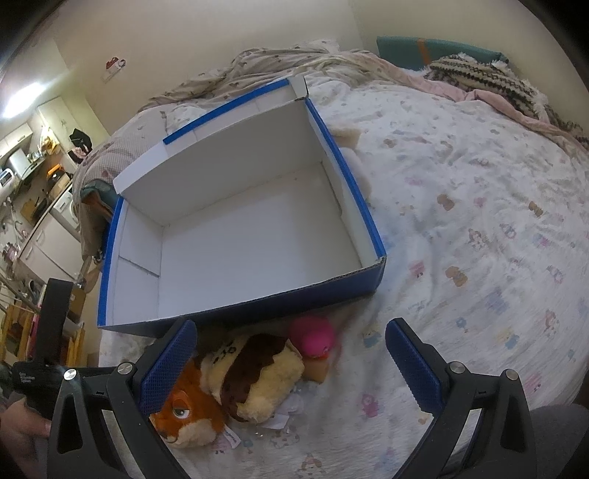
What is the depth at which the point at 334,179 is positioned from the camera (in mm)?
274

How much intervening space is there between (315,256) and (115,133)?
119.9 centimetres

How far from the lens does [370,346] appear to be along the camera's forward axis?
208 mm

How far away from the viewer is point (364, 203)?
0.162 metres

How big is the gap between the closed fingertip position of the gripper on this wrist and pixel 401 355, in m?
0.065

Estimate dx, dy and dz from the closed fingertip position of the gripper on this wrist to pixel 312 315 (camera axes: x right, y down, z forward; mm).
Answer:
(21, 30, 119)

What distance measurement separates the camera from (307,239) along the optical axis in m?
0.297

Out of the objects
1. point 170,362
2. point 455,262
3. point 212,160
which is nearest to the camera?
point 170,362

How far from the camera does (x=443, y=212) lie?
0.847ft

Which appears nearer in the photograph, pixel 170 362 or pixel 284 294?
pixel 170 362

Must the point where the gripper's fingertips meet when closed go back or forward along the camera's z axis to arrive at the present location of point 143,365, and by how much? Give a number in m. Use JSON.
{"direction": "back", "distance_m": 0.064}

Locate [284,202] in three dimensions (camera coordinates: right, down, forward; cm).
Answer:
(-1.3, -8.0, 33.2)

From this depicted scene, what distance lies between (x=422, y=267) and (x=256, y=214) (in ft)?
0.800

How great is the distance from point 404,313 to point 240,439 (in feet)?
0.728

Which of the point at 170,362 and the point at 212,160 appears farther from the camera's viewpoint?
the point at 212,160

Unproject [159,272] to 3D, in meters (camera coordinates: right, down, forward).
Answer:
(-0.239, 0.030, 0.356)

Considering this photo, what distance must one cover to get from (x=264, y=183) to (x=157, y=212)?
0.207 meters

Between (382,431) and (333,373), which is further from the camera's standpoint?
(333,373)

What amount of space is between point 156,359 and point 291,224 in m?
0.261

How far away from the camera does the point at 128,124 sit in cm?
77.4

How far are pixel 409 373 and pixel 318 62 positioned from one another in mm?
1191

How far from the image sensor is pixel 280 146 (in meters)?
0.300

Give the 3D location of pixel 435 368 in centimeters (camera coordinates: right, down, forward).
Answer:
(5.1, 4.1, 6.2)

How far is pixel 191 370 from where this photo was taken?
212 millimetres

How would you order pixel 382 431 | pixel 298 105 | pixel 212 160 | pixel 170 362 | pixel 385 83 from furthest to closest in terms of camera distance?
pixel 385 83 > pixel 212 160 > pixel 298 105 > pixel 382 431 > pixel 170 362

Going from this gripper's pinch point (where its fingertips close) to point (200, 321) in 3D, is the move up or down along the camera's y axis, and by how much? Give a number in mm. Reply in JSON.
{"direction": "down", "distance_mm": 27}

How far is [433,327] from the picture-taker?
0.635 feet
